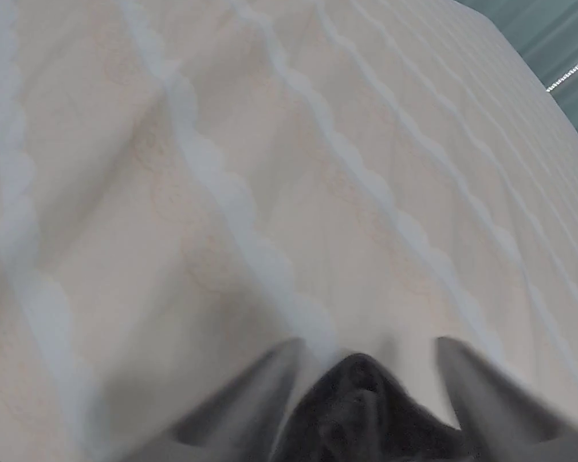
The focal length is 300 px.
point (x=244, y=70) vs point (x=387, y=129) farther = point (x=387, y=129)
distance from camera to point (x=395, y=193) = 16 cm
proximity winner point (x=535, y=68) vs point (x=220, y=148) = point (x=220, y=148)
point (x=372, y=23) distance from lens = 25 cm
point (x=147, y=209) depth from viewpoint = 11 cm
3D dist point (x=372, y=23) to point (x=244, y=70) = 18 cm
